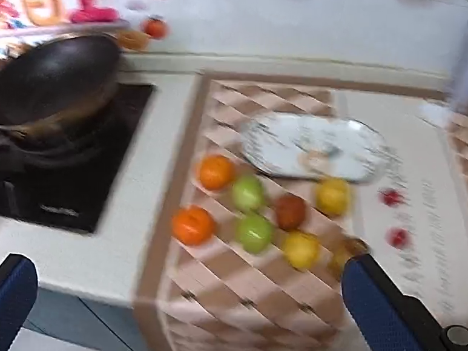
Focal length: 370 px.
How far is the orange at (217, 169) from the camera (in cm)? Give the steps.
True size ~ 6.1 cm
Edge pixels: (202, 185), (228, 159)
Apparent size = sqrt((228 - 202)**2 + (185 - 159)**2) = 37 px
Depth = focal length * true size / apparent size = 370 * 6.1 / 37 = 61.0 cm
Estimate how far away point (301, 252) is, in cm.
49.3
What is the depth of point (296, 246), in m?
0.500
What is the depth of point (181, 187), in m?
0.642
